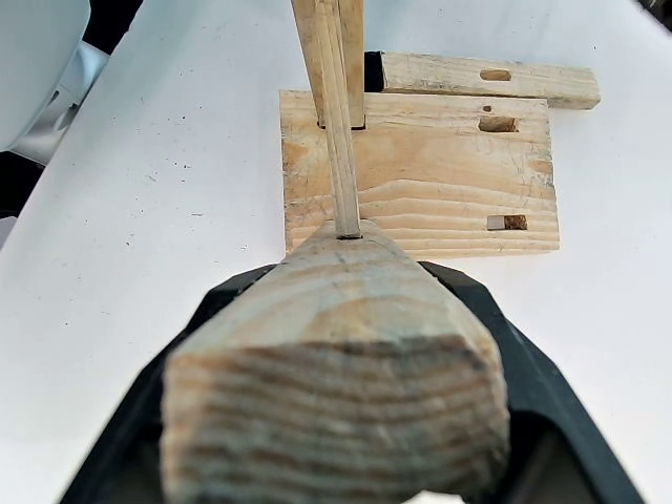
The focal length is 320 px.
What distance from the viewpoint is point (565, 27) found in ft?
1.063

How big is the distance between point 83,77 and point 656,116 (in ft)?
1.796

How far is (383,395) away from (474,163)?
171 millimetres

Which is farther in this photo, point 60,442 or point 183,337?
point 60,442

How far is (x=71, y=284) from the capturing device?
9.82 inches

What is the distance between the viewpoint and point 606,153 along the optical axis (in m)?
0.319

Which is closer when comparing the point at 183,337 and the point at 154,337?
the point at 183,337

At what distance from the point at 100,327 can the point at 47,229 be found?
3.44 inches

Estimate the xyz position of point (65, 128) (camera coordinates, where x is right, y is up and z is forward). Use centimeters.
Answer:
(-22.5, 10.7, 25.7)

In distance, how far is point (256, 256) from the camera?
26.9 centimetres

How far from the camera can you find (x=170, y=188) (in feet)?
0.865

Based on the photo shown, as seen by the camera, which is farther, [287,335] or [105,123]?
[105,123]

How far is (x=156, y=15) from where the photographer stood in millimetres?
272

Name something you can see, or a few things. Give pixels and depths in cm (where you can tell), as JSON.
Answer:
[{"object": "board", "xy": [442, 189], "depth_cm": 18.1}, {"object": "crossbar", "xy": [333, 137]}]

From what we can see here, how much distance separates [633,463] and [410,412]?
0.401m

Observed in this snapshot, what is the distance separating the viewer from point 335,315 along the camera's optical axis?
2.32 inches

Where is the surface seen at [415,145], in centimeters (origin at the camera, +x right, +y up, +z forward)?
(4.1, 6.6, 18.2)

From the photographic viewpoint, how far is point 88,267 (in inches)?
9.91
